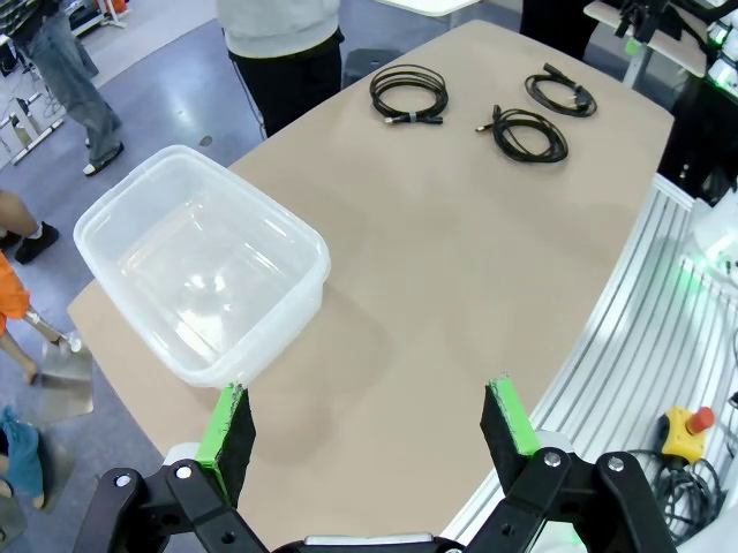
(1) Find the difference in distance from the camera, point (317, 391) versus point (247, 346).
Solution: 8.7 centimeters
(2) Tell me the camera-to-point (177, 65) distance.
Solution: 256.6 centimeters
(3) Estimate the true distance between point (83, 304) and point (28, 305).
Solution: 110.0 centimeters
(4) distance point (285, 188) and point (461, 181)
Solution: 28.0 centimeters
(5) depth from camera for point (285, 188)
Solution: 64.0 centimeters
